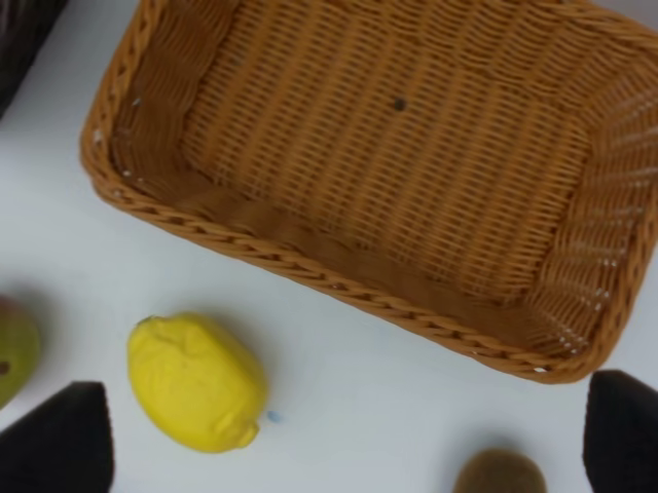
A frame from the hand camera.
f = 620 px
A point one quarter of the way from the lemon at (199, 385) toward the pear at (19, 334) lies on which side of the lemon at (199, 385), left or right? -> left
Suppose a fan blew on the pear at (19, 334) from the side that faces the centre of the picture. Which way would it get pushed, right or left? -> left
